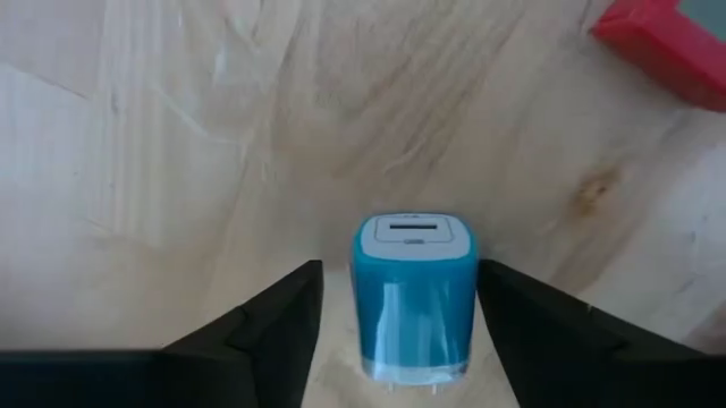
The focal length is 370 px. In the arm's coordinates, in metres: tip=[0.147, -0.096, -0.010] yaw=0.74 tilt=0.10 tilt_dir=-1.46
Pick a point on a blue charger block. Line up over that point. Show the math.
Blue charger block: pixel (416, 297)
Going straight down, the gripper lands at: (399, 271)
Offset right in the picture ≈ 0.003 m
Offset up in the picture ≈ 0.011 m (as if seen from straight overhead; perspective puts the point's pixel below the landing spot)
Picture right, in the arm's axes = (cos(yaw), sin(yaw)) = (cos(0.74), sin(0.74)) = (0.738, 0.674)
Picture up, in the arm's axes = (-sin(yaw), cos(yaw)) = (-0.674, 0.738)
Move = offset right × picture right + offset up × picture up = 0.003 × (0.738, 0.674) + 0.011 × (-0.674, 0.738) = (-0.005, 0.010) m
Goal = tip + move = (0.147, -0.096) + (-0.005, 0.010) = (0.142, -0.086) m
Distance to move = √((-0.005)² + 0.010²) = 0.011 m
Lined up to begin with (within 0.02 m)? 0.011 < 0.02, so yes
